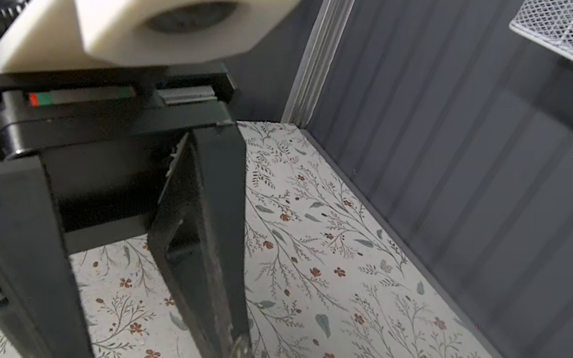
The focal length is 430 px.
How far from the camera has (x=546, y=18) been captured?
46.2cm

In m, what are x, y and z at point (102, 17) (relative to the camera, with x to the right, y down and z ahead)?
(-0.032, -0.026, 0.069)

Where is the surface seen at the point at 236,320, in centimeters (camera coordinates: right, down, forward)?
(-1.6, 3.9, 12.7)

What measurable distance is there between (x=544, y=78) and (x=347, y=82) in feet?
1.26

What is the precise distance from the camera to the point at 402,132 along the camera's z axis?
77.4cm

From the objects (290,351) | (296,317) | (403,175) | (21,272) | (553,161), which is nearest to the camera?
(21,272)

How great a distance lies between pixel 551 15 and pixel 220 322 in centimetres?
48.1

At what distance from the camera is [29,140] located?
10.7cm

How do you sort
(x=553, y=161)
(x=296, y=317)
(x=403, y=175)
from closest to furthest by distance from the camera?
(x=296, y=317) < (x=553, y=161) < (x=403, y=175)

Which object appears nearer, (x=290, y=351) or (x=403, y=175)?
(x=290, y=351)

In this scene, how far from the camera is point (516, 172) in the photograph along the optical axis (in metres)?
0.61

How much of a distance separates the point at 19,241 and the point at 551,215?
62.4 centimetres

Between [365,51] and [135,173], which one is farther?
[365,51]

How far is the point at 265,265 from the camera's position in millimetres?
584

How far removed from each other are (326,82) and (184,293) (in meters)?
0.84

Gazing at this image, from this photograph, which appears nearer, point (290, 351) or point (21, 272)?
point (21, 272)

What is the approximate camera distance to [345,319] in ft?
1.84

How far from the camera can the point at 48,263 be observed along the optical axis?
10.2 centimetres

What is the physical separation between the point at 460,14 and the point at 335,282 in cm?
42.5

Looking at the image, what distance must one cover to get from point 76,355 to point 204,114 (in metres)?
0.08

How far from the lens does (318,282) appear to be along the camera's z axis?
1.953ft

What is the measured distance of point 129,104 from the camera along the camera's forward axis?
129mm

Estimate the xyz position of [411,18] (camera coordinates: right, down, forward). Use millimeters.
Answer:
(211, -261, 746)
